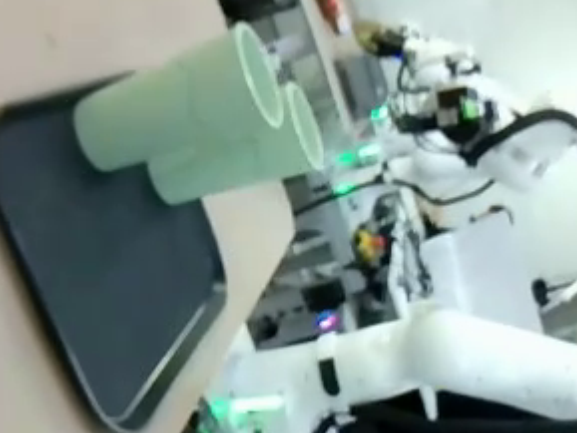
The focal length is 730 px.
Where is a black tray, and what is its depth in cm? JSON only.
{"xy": [120, 268], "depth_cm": 60.6}
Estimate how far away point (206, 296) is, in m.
0.758
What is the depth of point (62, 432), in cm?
47.1
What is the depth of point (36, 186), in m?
0.518
